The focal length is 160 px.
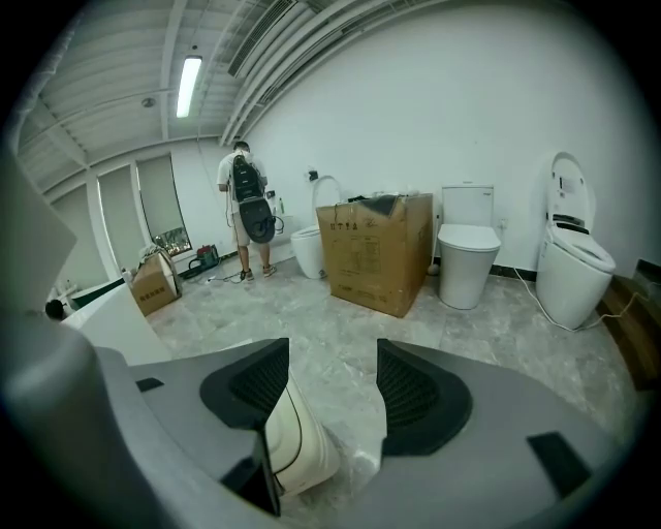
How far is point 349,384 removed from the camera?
539 mm

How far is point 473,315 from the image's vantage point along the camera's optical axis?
69.1cm

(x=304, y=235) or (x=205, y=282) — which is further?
(x=205, y=282)

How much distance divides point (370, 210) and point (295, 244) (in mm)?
840

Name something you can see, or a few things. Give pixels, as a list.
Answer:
- trash bin [294,456]

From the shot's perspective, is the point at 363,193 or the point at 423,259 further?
the point at 363,193

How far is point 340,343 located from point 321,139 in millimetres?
2056

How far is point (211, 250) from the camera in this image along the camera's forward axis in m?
2.638

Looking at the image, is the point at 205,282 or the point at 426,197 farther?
the point at 205,282

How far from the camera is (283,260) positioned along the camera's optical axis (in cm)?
222.0

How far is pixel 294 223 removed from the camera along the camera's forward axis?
221.3 centimetres

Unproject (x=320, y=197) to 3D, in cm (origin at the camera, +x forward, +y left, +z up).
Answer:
(165.5, 11.6, 74.0)

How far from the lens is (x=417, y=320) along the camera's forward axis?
30.80 inches

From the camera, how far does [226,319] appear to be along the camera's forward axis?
3.477ft

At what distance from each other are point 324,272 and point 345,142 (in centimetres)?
138.9

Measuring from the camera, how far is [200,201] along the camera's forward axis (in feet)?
8.464

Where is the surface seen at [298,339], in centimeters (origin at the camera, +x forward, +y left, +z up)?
(81.8, 18.0, -41.9)

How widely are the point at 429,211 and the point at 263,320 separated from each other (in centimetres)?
143.2
